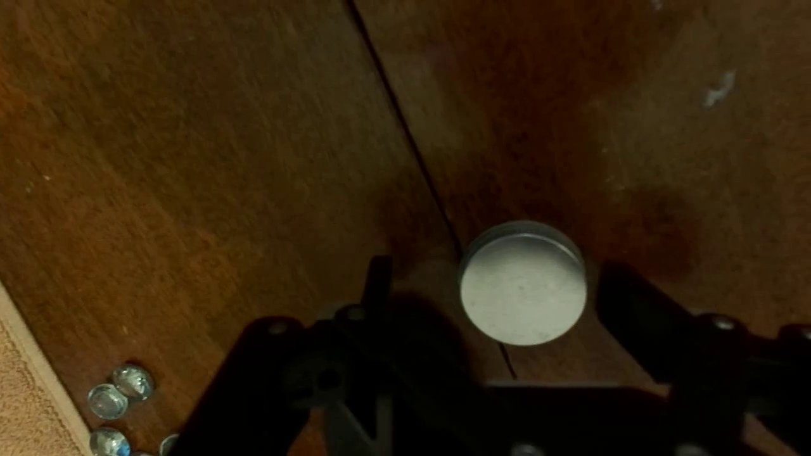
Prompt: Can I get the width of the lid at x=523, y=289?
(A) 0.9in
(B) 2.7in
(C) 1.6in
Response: (C)

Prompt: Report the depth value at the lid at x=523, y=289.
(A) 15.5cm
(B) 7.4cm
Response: (A)

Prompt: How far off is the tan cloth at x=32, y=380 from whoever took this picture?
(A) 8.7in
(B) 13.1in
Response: (A)

